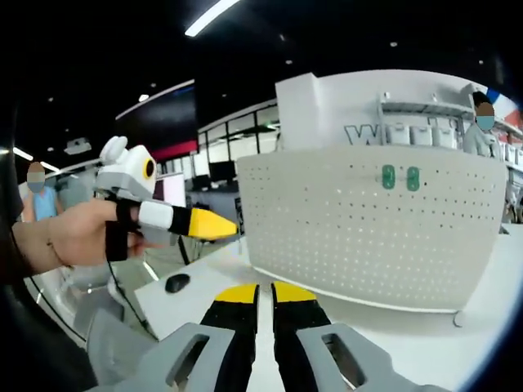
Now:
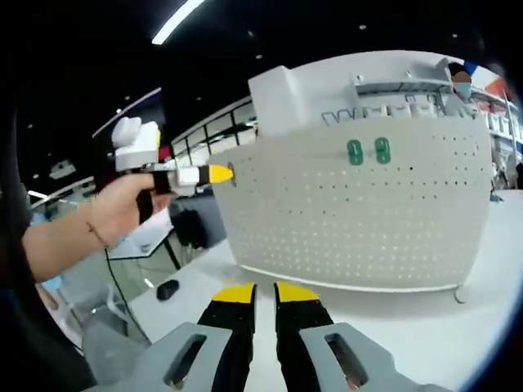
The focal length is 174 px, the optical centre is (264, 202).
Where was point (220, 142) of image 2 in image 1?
[240, 140]
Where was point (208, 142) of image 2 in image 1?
[228, 139]
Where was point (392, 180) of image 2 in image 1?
[411, 206]
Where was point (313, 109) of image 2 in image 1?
[336, 120]
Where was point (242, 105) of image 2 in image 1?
[266, 107]
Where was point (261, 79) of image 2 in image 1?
[289, 84]
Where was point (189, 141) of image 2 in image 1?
[209, 136]
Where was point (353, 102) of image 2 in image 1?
[377, 118]
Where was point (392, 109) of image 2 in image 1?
[414, 130]
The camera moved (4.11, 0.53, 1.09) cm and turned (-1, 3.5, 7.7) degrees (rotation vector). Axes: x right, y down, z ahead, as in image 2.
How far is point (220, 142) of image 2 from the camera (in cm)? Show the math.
Same point in image 1: (240, 140)
Lens distortion: small
Without the rotation = (240, 140) rotated by (1, -3.5, -7.7) degrees = (220, 140)
Parallax in y = 140 − 142 = -2 px, too small to triangulate
Estimated depth ≈ 426.7 cm
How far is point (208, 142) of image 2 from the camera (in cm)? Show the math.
Same point in image 1: (228, 139)
Lens distortion: small
Without the rotation = (228, 139) rotated by (1, -3.5, -7.7) degrees = (208, 141)
Parallax in y = 141 − 142 = -1 px, too small to triangulate
Estimated depth ≈ 446.2 cm
